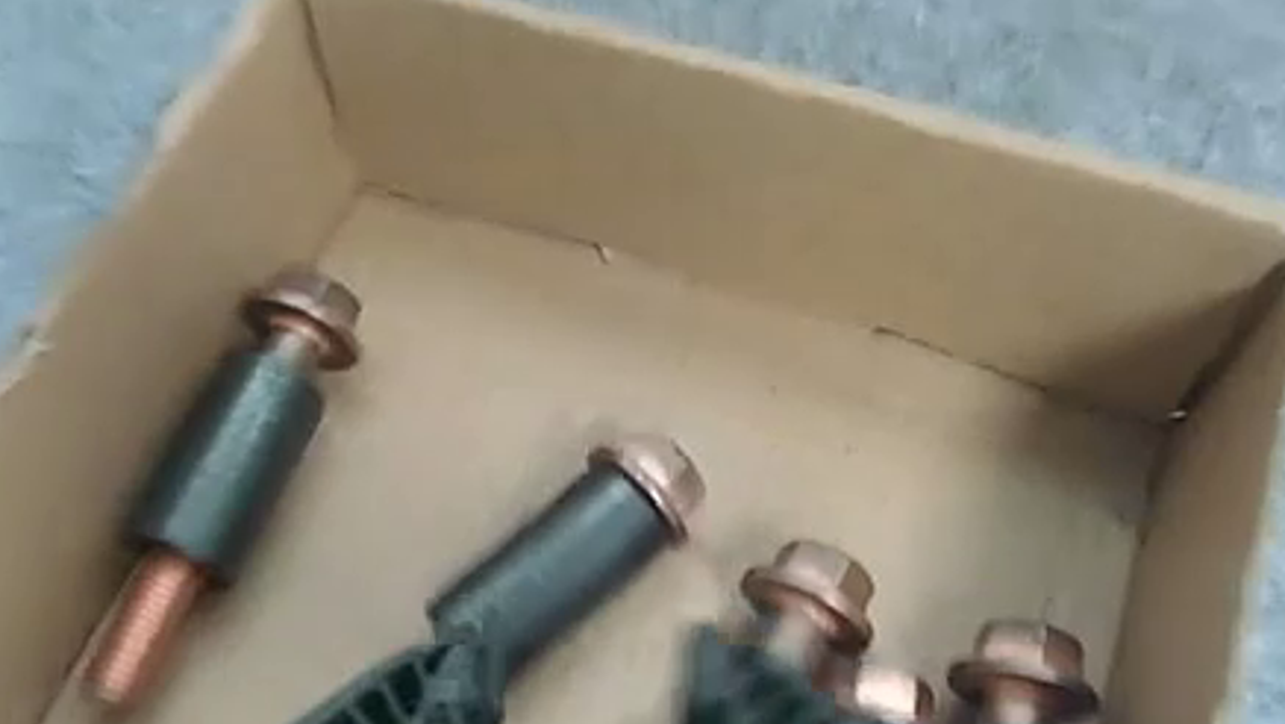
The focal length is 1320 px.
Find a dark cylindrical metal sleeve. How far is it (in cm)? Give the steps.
Location: (227, 466)
Edges: (178, 551), (286, 358)
Span in the image = √((286 − 178)² + (551 − 358)²) = 221 px
Physical span ≈ 3.4 cm
Depth = focal length × physical span / span in the image = 1320 × 3.4 / 221 = 20.3 cm
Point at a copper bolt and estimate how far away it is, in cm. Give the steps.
Location: (169, 584)
Edges: (103, 704), (179, 558)
Span in the image = √((179 − 103)² + (704 − 558)²) = 165 px
Physical span ≈ 2.3 cm
Depth = focal length × physical span / span in the image = 1320 × 2.3 / 165 = 18.4 cm
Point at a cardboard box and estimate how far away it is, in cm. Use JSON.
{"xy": [983, 357], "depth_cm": 22.3}
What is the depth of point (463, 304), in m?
0.23
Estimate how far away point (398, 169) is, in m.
0.24
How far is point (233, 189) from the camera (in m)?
0.21
